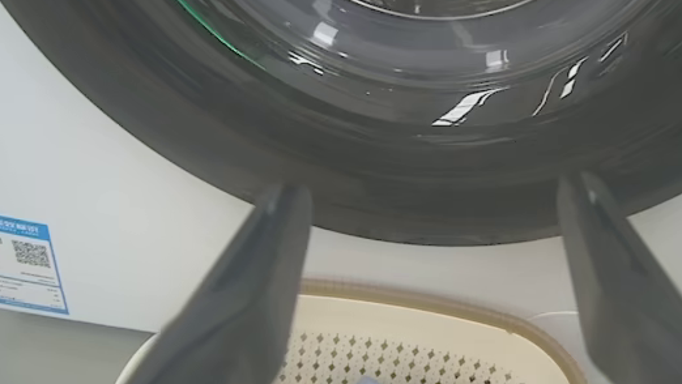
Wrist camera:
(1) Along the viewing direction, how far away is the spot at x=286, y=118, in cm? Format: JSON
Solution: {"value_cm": 39.9}
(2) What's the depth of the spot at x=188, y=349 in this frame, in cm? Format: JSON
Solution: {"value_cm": 7.9}
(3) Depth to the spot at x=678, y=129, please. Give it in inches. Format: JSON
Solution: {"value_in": 13.4}
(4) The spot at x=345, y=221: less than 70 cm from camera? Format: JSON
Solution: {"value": true}
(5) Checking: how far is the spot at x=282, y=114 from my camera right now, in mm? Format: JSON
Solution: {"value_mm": 398}
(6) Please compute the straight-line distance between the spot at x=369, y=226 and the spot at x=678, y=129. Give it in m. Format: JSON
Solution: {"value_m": 0.202}
